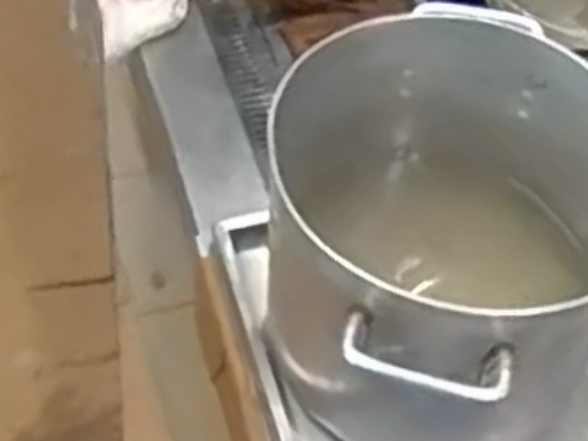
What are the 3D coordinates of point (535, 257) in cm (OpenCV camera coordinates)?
(19.9, 3.0, 90.5)

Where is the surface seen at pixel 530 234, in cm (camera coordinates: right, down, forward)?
(19.3, 1.1, 89.7)

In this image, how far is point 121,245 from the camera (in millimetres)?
1833

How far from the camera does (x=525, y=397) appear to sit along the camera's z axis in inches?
31.24

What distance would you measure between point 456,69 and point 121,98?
1.182m

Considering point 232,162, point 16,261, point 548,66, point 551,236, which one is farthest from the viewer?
point 16,261

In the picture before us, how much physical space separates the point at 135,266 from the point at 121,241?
54 mm

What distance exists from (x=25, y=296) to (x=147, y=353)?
228 mm

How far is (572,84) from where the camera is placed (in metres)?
0.811

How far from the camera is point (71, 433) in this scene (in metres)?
1.637

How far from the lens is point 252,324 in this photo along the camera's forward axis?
891 mm

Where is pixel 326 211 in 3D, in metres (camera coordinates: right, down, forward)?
(0.027, -0.008, 0.918)

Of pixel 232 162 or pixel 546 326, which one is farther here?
pixel 232 162

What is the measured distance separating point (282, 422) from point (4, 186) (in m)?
1.161

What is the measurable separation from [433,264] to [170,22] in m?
0.416

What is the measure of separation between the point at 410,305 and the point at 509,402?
0.521 ft

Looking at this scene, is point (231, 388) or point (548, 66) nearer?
point (548, 66)

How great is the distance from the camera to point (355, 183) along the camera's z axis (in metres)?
0.901

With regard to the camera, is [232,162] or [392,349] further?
[232,162]

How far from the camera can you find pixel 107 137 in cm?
191.3

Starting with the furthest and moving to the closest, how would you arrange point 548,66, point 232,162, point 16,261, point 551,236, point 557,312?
point 16,261
point 232,162
point 551,236
point 548,66
point 557,312

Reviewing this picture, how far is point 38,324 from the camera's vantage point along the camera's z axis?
67.74 inches

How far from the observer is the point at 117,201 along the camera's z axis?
185.4 centimetres
